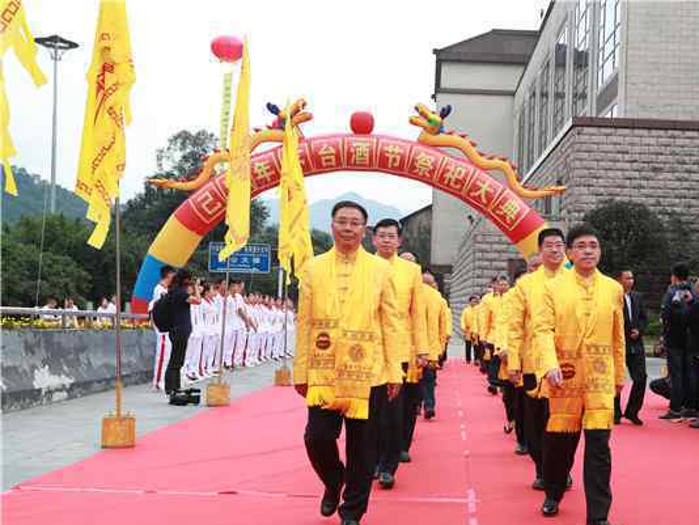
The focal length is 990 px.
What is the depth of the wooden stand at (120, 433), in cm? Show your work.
Endpoints: (101, 431), (135, 431)
Physical size ≈ 29.5 cm
Apparent size = 135 − 101 = 34 px
Depth = focal length × physical size ÷ apparent size = 990 × 29.5 ÷ 34 = 859.0 cm
